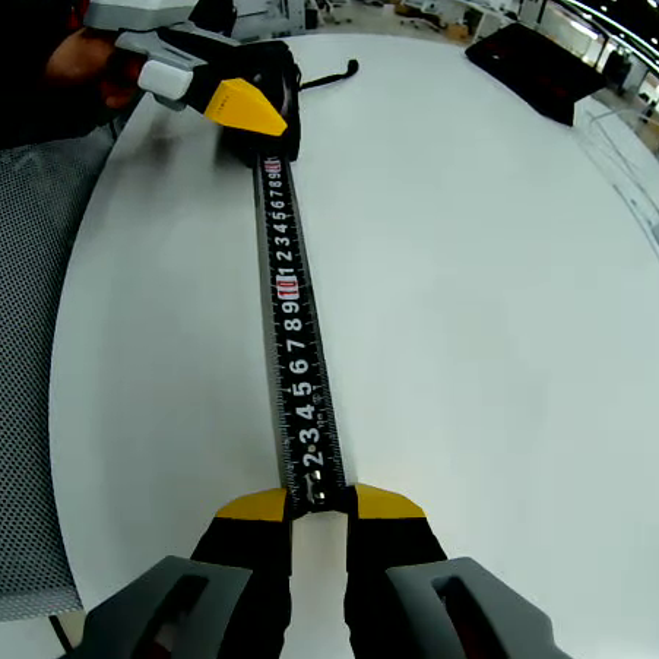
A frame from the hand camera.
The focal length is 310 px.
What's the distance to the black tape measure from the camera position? Approximately 107 mm.
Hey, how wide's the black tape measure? It's about 24 mm across.
